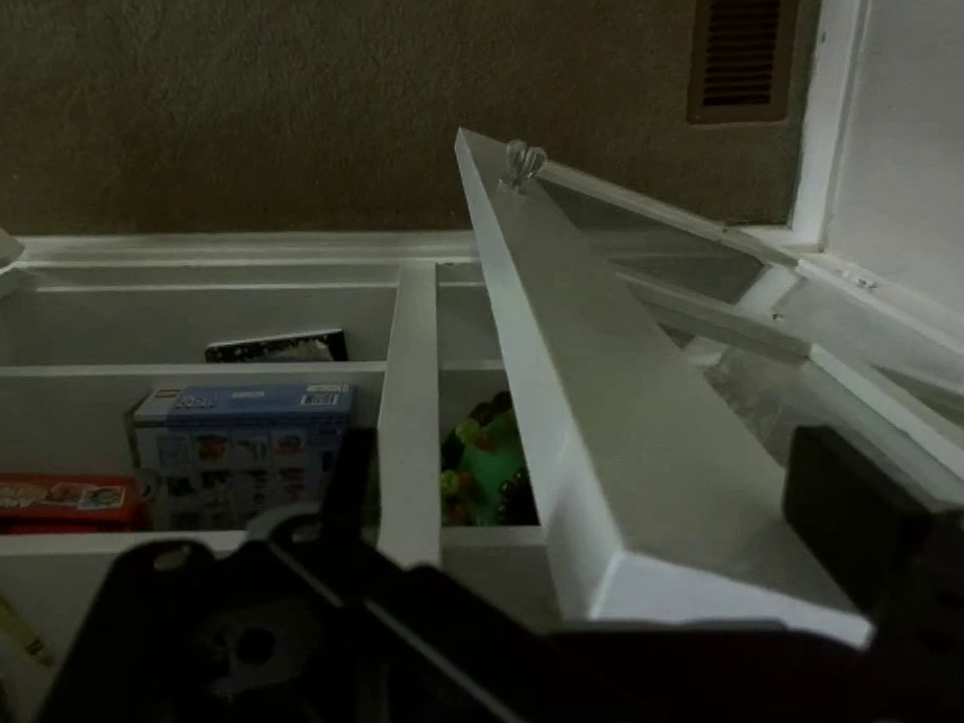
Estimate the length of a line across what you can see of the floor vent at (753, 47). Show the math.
Real span ≈ 13.5 cm
Edge pixels: (692, 43), (792, 51)
Apparent span = √((792 - 692)² + (51 - 43)²) = 100 px
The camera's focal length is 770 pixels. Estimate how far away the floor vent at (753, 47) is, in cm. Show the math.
Distance from the camera = focal length × real span / apparent span = 770 × 13.5 / 100 = 104.0 cm
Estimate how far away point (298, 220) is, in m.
1.083
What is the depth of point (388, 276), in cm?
101.7
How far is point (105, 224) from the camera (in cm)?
108.1
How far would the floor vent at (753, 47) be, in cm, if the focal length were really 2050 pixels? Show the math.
Distance from the camera = focal length × real span / apparent span = 2050 × 13.5 / 100 = 276.8 cm
